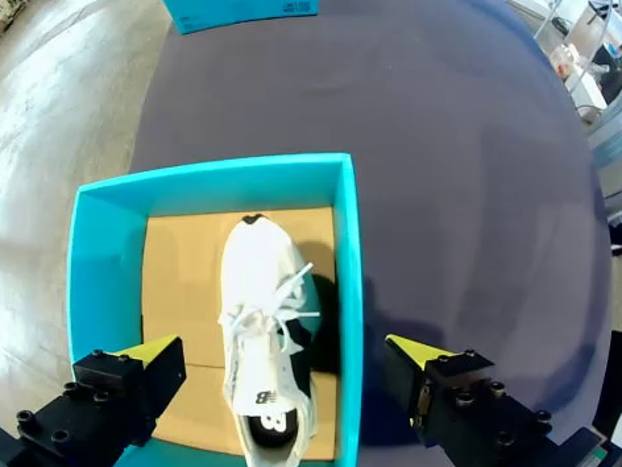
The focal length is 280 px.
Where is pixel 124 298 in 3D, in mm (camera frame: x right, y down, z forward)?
(-248, 89, 306)

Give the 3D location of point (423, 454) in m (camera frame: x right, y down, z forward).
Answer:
(0.179, 0.326, 0.294)

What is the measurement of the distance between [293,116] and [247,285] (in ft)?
0.87

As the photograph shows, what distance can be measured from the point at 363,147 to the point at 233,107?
0.21m

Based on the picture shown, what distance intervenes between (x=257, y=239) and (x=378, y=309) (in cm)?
17.6

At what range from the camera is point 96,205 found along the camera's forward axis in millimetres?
259

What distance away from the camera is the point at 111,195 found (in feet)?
0.85

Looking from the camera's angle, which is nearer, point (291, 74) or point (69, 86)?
point (291, 74)

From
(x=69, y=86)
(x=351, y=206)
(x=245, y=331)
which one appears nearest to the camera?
(x=351, y=206)

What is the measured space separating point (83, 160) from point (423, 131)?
6.141ft

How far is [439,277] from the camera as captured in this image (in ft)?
1.13

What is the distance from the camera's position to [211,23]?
43.6 centimetres

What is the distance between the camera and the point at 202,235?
0.36 m

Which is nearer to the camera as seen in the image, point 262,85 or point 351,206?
point 351,206

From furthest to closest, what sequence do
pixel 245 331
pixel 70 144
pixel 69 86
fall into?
1. pixel 69 86
2. pixel 70 144
3. pixel 245 331

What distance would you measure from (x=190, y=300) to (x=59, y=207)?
1.71m

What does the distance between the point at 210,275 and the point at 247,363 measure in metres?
0.15

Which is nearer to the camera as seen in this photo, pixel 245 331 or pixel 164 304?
pixel 245 331

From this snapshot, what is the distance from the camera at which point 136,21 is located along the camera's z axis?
1.57 metres

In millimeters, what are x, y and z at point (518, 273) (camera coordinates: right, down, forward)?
(324, 61, 342)

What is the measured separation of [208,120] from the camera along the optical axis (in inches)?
15.71

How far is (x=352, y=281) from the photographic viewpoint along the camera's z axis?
8.31 inches

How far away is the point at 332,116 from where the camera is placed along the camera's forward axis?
393mm
